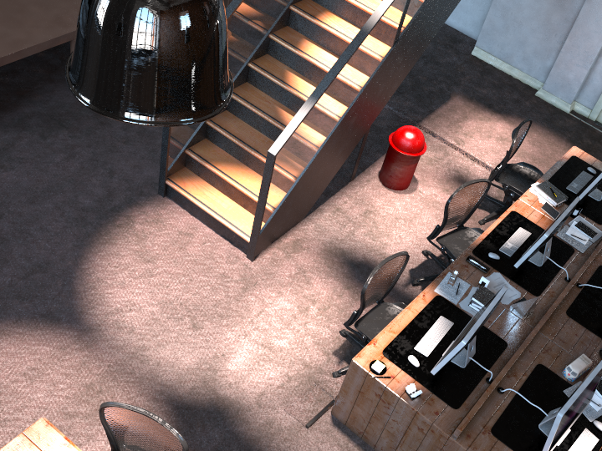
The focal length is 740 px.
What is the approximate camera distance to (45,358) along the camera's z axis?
5.75 m

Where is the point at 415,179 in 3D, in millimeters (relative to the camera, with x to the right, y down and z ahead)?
(1276, -505, 8167)

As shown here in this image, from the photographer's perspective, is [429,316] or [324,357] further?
[324,357]

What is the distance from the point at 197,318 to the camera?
6.28 meters

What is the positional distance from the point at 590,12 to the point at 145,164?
5752mm

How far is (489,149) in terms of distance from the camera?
886 centimetres

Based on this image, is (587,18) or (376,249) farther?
(587,18)

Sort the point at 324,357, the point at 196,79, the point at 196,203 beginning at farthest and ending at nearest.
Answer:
the point at 196,203
the point at 324,357
the point at 196,79

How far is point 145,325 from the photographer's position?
20.1ft

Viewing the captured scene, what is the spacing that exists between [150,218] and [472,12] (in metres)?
6.09

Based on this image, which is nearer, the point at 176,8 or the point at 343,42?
the point at 176,8

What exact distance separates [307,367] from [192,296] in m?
1.17

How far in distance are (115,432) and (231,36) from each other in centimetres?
365

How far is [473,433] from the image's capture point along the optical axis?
5097 millimetres

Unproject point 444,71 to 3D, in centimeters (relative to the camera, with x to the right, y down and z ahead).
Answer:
(194, -209, 997)

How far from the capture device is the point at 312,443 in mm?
5640

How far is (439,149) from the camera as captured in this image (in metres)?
8.66

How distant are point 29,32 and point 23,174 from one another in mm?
1483

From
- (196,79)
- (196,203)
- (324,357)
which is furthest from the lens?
(196,203)

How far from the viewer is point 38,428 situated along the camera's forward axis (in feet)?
15.0

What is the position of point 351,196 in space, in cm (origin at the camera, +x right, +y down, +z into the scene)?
(53, -30, 776)

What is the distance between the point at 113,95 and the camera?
73.8 inches

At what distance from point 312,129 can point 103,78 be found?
4.56 m
